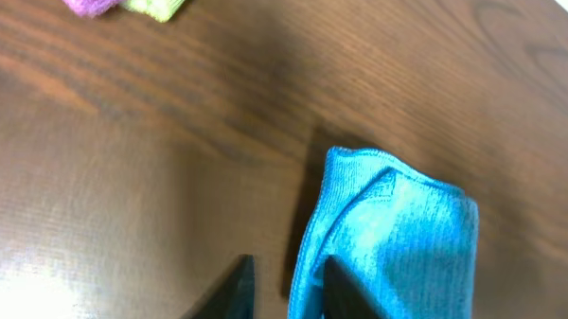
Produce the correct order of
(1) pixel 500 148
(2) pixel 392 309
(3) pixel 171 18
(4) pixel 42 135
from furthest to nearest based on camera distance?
(1) pixel 500 148 → (2) pixel 392 309 → (3) pixel 171 18 → (4) pixel 42 135

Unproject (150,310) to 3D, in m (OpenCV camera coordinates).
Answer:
(-0.078, 0.088, 0.176)

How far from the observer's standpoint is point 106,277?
16.9 cm

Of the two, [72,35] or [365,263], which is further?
[365,263]

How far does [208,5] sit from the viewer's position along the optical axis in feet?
0.69

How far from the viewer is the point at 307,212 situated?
0.23 meters

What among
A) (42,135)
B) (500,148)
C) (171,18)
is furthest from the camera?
(500,148)

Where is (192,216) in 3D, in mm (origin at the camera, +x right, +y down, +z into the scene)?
(-57, 35, 192)

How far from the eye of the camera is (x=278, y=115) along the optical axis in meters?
0.22

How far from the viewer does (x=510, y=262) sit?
31.8 cm

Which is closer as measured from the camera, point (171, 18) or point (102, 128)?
point (102, 128)

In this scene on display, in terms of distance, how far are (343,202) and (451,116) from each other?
18.0 centimetres

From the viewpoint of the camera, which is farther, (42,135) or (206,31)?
(206,31)

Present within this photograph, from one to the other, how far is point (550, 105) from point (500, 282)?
0.24m

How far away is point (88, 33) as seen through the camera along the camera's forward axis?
17.8 cm

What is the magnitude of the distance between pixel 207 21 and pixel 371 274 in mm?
209

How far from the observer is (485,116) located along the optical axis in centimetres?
32.5

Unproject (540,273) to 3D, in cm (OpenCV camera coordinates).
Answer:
(28.6, 12.7, 33.8)

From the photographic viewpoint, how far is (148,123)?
0.19 m

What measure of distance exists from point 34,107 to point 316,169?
0.18 m

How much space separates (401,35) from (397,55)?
22 mm

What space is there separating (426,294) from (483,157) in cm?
16.8

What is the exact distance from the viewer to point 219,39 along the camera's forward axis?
0.21 meters
